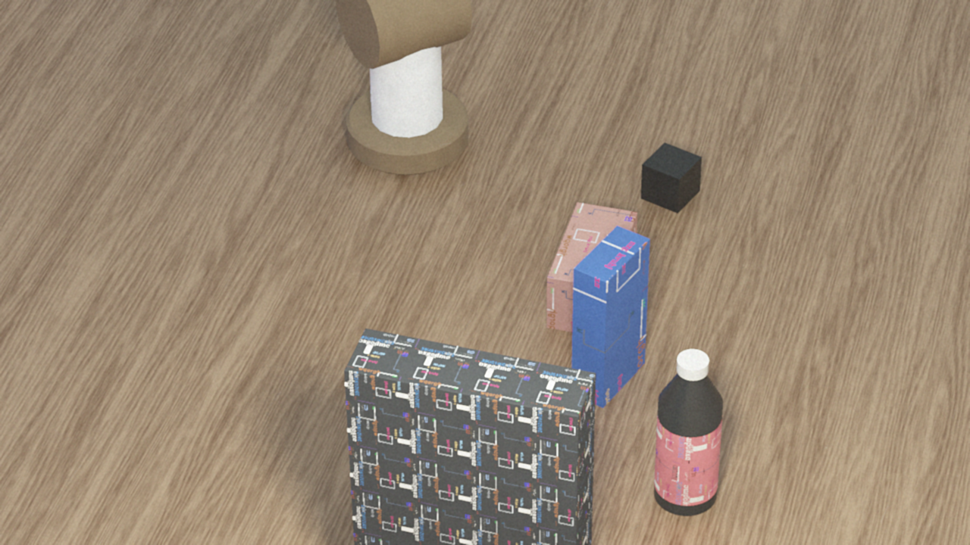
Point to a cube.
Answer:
(671,177)

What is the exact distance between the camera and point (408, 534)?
2385 mm

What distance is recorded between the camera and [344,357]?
2.75m

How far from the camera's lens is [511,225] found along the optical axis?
2.92 meters

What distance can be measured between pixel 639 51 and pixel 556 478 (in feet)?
3.31

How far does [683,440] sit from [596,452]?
0.521 ft

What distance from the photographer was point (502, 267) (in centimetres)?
286.4

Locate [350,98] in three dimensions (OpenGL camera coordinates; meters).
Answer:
(-0.160, 0.208, -3.108)

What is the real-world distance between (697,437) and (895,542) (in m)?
0.23

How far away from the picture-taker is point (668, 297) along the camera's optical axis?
2823 millimetres

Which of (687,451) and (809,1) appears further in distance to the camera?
(809,1)

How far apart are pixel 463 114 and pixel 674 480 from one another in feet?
2.13

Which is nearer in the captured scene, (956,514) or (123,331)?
(956,514)

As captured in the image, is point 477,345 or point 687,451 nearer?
point 687,451

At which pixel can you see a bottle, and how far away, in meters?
(688, 438), 2.502 meters

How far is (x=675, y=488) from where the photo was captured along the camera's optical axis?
254.9 centimetres

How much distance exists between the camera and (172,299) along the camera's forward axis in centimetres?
282.8

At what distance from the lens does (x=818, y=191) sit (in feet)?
9.72

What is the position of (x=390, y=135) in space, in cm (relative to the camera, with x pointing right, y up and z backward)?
(-10.8, 15.7, -299.2)
